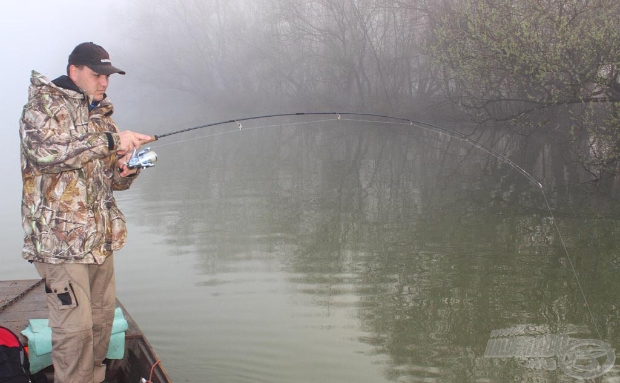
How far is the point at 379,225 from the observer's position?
8633mm

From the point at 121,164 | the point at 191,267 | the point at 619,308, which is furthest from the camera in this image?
the point at 191,267

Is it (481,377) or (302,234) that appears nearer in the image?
(481,377)

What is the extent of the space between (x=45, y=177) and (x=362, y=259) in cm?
467

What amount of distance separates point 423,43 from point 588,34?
11.3 metres

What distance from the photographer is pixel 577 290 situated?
19.8ft

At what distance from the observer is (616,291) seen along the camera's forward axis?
598 cm

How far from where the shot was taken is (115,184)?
11.3 feet

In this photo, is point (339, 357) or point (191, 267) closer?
point (339, 357)

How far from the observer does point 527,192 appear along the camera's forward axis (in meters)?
10.9

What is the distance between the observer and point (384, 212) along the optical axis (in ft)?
30.9

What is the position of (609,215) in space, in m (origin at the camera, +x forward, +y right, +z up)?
(8.99, 4.26, -0.34)

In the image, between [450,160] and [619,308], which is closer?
[619,308]

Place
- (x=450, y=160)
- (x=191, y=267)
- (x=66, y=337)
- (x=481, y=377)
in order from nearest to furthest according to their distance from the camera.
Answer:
(x=66, y=337)
(x=481, y=377)
(x=191, y=267)
(x=450, y=160)

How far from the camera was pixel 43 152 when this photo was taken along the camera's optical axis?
2.70m

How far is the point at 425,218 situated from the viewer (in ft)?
29.3

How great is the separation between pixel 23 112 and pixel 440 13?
17527 millimetres

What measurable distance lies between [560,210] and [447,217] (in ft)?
6.00

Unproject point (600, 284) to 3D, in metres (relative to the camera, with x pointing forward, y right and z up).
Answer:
(6.20, 2.85, -0.92)

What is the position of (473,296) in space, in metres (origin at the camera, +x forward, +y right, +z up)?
(5.84, 1.51, -0.97)

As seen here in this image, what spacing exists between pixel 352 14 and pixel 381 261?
21.8 metres

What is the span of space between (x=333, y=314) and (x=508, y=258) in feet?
8.49

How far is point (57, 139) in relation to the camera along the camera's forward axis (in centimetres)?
276
